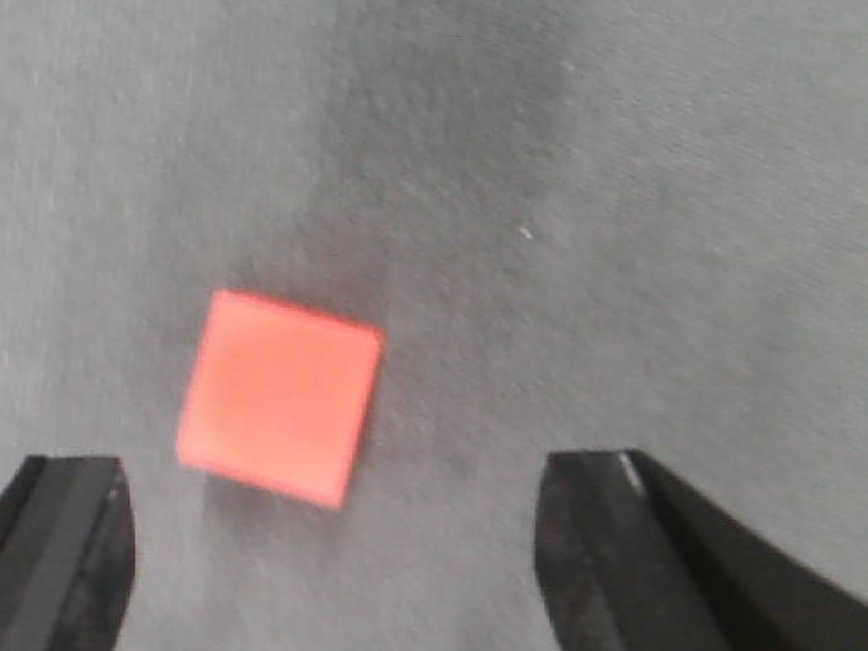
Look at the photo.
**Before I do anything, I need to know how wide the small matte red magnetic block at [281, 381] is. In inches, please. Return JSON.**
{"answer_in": 1.4}

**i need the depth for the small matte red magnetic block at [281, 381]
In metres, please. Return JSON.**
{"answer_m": 0.178}

